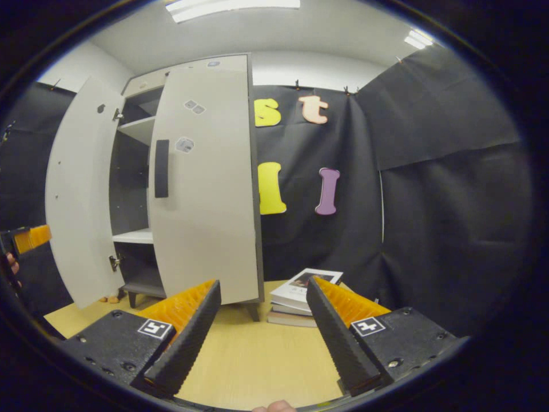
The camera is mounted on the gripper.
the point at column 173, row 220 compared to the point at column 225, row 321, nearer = the point at column 173, row 220
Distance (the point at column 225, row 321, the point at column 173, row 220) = 0.47 m
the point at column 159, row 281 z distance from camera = 0.51 m
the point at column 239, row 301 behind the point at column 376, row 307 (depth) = 0.40 m
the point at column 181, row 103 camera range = 0.42 m
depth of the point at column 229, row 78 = 0.45 m
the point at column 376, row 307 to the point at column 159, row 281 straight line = 0.68 m
